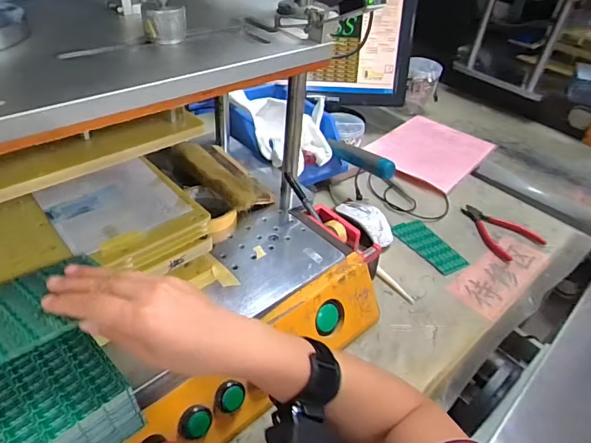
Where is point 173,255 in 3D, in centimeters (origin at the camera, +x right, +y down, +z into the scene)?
(-13.5, 3.8, 47.7)

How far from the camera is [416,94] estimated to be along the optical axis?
1106 millimetres

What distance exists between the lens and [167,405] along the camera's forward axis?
42.1 cm

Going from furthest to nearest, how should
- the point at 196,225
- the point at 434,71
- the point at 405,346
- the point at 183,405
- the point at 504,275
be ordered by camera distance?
the point at 434,71
the point at 504,275
the point at 405,346
the point at 196,225
the point at 183,405

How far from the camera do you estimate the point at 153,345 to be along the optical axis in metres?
0.313

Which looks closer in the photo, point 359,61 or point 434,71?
point 359,61

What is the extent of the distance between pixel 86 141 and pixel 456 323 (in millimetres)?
519

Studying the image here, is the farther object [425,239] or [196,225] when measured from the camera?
[425,239]

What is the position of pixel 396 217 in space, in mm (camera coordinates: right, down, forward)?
(180, -6, 778)

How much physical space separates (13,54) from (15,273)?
19.7 centimetres

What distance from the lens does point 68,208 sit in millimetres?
471

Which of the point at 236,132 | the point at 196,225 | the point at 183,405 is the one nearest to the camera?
the point at 183,405

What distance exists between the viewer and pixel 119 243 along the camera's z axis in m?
0.439

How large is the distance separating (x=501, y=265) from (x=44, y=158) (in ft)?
2.189

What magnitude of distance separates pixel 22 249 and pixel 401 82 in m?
0.815

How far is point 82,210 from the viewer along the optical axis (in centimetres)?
47.2

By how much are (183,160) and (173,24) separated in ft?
0.979

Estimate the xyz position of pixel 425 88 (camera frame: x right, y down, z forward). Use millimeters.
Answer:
(324, -331, 1078)

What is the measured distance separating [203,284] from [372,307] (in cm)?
22.5

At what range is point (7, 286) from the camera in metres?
0.361

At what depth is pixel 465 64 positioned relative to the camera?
4.039ft

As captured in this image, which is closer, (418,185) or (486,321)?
(486,321)

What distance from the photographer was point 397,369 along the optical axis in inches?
22.10
